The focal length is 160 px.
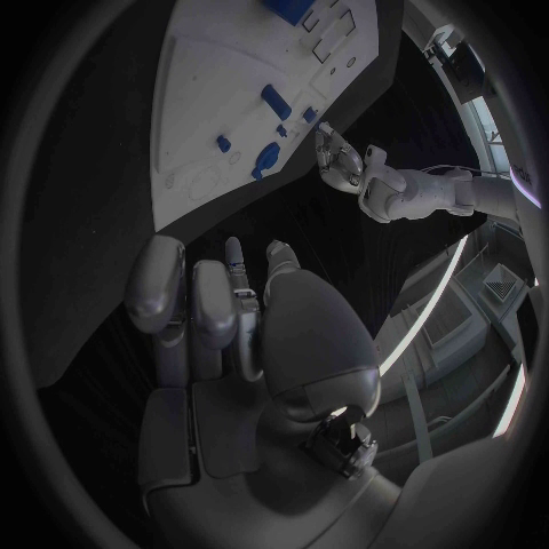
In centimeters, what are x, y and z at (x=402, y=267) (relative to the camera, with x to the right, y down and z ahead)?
(127.5, -5.7, 117.5)

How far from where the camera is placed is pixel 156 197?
15.3cm

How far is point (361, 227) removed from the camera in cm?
100.4

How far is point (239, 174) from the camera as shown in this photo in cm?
28.5

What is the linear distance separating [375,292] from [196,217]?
4.563 ft

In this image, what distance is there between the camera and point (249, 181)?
13.76 inches

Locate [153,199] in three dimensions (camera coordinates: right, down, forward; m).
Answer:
(-0.149, -0.076, 0.153)

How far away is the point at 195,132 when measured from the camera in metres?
0.116

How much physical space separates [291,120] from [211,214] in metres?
0.241

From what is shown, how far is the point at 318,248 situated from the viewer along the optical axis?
0.976 meters

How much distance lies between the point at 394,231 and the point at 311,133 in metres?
1.194

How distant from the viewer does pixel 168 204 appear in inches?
7.27

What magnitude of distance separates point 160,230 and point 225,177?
0.457 ft

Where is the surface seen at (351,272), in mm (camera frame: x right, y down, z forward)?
(604, -10, 1060)

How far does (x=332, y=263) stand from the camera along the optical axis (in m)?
1.014

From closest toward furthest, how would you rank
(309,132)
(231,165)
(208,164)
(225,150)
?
(225,150)
(208,164)
(231,165)
(309,132)

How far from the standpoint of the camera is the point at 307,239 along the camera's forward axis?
0.951 metres

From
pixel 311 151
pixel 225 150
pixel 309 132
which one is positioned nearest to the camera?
pixel 225 150

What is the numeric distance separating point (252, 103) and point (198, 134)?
0.070 m

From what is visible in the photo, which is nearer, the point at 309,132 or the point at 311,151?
the point at 309,132

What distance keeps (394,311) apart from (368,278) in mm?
2148

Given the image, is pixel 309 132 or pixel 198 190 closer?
pixel 198 190

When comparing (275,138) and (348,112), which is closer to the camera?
(275,138)
